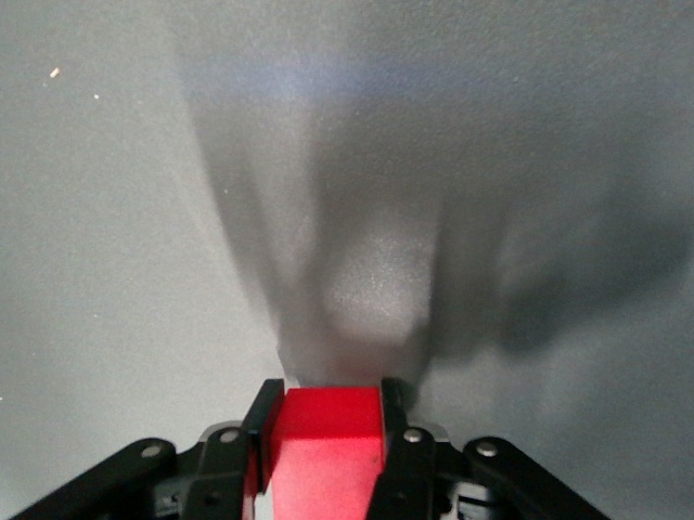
the spot at pixel x=604, y=245 depth estimate	11.2 cm
farther target (the red cube at x=325, y=440, the spot at pixel x=51, y=438)	the spot at pixel x=51, y=438
depth of the spot at pixel x=468, y=229	11.7 cm
more remote of the spot at pixel x=264, y=352 and the spot at pixel x=280, y=211	the spot at pixel x=264, y=352
the spot at pixel x=299, y=364 z distance from camera	15.5 cm
